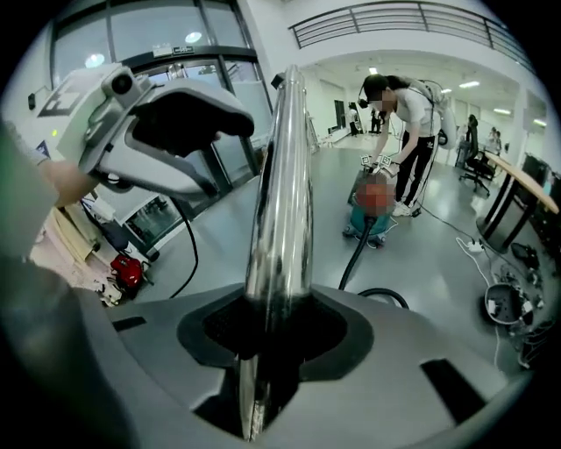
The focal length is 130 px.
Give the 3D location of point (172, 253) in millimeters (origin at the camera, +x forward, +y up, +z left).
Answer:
(1547, -462, 1440)

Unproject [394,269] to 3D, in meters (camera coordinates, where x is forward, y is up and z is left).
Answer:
(0.748, -0.366, -0.870)

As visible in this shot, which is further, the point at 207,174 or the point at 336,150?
the point at 336,150

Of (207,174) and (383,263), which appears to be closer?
(383,263)

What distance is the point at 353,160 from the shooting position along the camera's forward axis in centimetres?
239.6

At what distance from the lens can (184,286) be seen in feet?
3.610

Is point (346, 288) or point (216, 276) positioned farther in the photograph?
point (216, 276)

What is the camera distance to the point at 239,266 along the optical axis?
1.156 m

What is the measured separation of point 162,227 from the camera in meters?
1.803

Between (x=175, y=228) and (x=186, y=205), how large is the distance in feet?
1.356

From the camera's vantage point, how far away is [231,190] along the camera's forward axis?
254.7 centimetres

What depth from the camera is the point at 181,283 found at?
3.712 feet

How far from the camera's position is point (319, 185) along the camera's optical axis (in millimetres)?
1912

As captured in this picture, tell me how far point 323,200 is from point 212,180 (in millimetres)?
1891

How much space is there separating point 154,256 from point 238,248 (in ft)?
4.830

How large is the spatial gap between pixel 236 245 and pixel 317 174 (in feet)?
5.973

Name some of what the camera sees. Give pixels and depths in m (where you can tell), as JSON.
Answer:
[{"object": "wand", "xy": [280, 218]}, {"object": "vacuum cleaner", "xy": [373, 203], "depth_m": 0.776}]

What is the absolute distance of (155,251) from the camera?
1.589 metres
